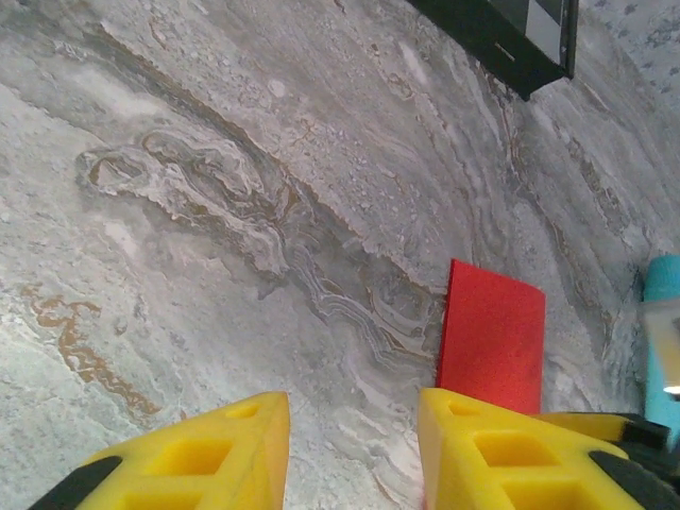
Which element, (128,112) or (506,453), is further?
(128,112)

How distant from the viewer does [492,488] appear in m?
0.055

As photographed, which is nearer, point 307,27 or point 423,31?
point 307,27

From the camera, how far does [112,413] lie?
0.551ft

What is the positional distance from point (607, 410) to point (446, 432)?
1.233 feet

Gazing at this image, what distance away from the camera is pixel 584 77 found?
1.413ft

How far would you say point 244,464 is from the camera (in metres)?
0.062

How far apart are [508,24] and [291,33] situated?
163 mm

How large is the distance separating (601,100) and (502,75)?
0.179m

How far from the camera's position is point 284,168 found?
0.227 m

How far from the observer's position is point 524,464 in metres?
0.071

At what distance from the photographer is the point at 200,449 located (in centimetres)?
7.2

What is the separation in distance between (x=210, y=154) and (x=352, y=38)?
0.130 m

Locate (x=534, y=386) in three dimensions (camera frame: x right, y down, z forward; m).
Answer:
(0.142, 0.098, 0.310)

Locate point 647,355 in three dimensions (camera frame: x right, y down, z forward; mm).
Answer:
(304, 100, 414)

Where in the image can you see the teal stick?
[664, 329]

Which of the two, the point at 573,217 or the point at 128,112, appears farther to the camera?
the point at 573,217

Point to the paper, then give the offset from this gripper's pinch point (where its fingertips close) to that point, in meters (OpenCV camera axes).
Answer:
[492, 339], offset (0.103, 0.024, 0.202)

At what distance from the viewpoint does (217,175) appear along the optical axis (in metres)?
0.206
